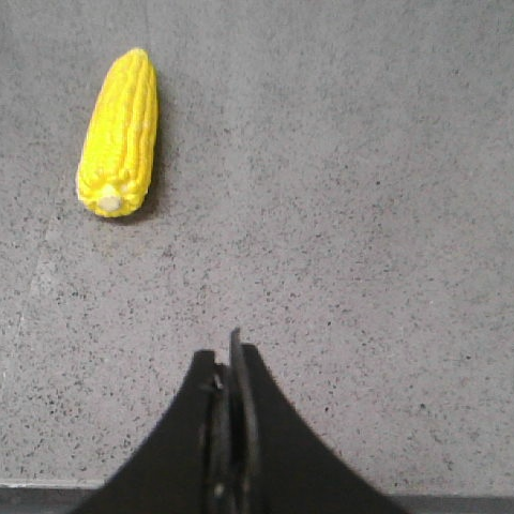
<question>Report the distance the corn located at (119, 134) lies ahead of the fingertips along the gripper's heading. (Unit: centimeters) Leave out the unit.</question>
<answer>25.7</answer>
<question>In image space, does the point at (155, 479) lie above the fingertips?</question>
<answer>no</answer>
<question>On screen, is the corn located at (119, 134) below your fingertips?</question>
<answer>no</answer>
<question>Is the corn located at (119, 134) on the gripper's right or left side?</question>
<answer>left</answer>
